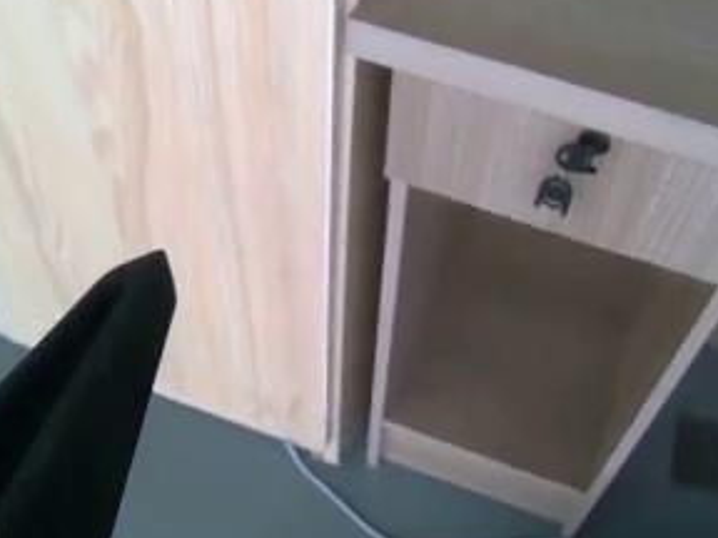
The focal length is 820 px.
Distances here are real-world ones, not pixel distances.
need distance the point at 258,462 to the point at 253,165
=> 52.9 cm
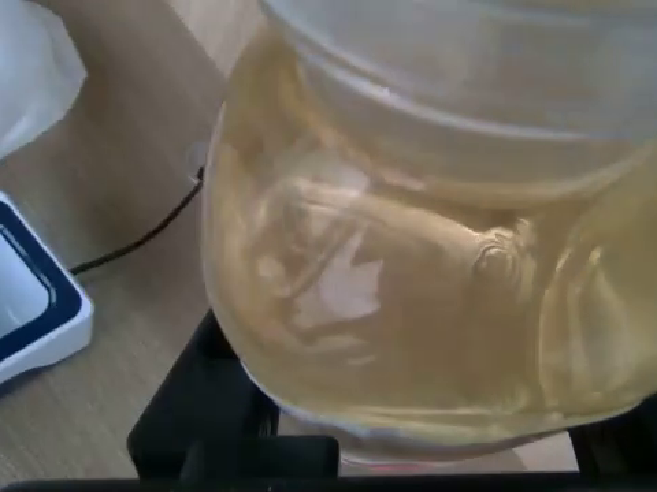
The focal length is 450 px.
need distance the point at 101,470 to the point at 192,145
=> 26.8 cm
